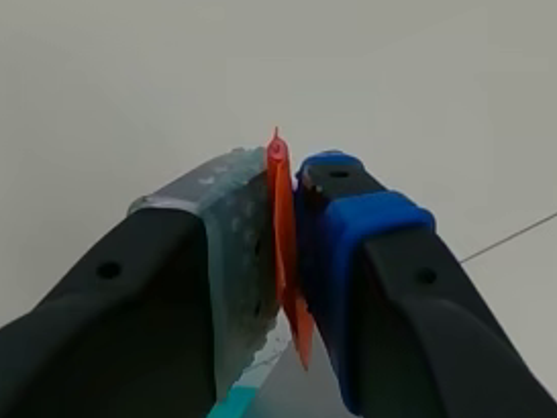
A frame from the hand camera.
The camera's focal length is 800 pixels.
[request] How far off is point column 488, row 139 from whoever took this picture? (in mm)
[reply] 339 mm
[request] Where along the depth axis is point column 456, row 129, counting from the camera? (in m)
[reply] 0.341 m
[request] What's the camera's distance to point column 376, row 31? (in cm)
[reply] 36.7 cm
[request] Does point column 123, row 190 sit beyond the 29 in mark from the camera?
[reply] no
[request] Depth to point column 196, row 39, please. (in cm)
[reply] 35.9 cm
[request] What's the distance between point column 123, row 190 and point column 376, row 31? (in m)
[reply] 0.138 m
